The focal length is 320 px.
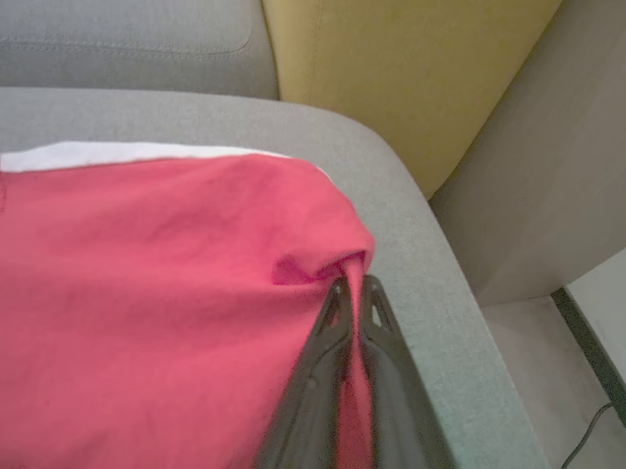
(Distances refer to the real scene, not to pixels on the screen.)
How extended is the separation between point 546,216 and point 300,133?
35.1 cm

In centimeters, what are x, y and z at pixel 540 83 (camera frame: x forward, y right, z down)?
(39.8, 29.7, -19.9)

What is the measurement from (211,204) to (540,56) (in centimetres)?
46.1

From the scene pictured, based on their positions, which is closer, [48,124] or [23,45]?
[48,124]

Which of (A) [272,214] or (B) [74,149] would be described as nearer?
(A) [272,214]

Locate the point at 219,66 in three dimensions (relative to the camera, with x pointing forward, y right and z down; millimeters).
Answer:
(415, -111, -201)

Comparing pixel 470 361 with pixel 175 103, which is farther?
pixel 175 103

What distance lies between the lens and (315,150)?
28.2 cm

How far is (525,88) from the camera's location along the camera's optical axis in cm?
41.9

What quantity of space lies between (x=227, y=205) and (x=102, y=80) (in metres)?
0.306

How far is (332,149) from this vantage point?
0.288 m

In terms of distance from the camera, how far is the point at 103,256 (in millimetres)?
160

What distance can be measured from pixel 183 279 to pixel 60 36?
0.376 metres

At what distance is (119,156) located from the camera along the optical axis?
208mm

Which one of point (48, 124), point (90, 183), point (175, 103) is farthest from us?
point (175, 103)

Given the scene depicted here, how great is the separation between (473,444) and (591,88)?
0.413 meters

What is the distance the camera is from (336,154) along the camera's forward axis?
11.14 inches

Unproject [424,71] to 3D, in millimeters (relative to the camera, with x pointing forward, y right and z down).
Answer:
(380, 132, -192)

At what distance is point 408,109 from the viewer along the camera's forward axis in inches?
16.36

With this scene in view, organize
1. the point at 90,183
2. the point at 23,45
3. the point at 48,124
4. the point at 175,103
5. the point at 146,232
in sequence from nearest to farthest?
the point at 146,232
the point at 90,183
the point at 48,124
the point at 175,103
the point at 23,45

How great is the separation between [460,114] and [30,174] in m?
0.452

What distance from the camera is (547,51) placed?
1.265ft

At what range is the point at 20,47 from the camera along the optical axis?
35.8cm
